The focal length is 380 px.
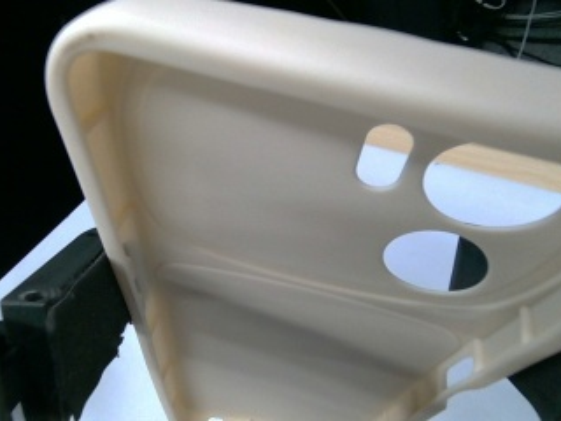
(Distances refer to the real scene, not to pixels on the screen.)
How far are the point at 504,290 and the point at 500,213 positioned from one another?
23.8cm

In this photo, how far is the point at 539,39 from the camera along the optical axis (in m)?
1.308

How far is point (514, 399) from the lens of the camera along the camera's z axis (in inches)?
8.55

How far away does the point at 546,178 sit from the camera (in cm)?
28.7

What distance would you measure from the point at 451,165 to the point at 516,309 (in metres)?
0.271

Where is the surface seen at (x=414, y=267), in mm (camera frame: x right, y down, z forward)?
(96, 41, 282)

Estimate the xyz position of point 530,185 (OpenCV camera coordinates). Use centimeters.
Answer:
(18.0, -1.8, 28.7)

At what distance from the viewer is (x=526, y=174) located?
0.293m

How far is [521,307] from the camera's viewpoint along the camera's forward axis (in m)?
0.074

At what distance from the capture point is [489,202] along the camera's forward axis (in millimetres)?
289

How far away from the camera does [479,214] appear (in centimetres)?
28.7

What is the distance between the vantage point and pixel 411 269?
0.927ft

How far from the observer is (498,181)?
0.297m

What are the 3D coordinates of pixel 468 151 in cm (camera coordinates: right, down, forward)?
(15.4, -4.8, 32.4)
